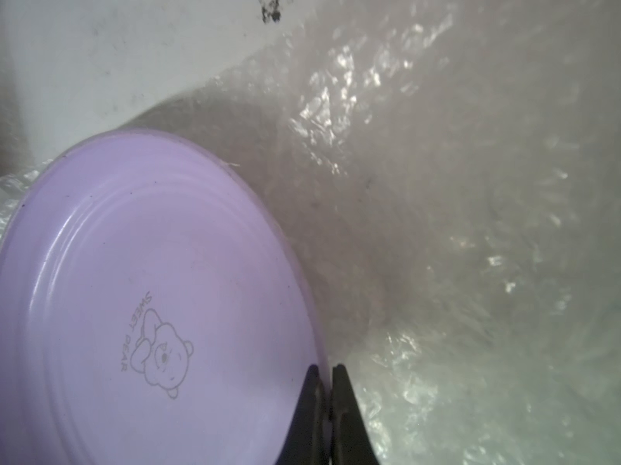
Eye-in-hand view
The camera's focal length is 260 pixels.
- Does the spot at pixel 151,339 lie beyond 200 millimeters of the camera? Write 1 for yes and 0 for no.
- 0
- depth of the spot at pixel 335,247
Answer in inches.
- 5.1 inches
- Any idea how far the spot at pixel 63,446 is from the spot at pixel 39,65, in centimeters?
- 23.2 centimeters
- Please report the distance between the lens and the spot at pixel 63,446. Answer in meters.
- 0.154 meters
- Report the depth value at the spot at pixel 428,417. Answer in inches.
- 4.5 inches
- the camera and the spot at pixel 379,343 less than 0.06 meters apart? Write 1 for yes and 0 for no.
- 0
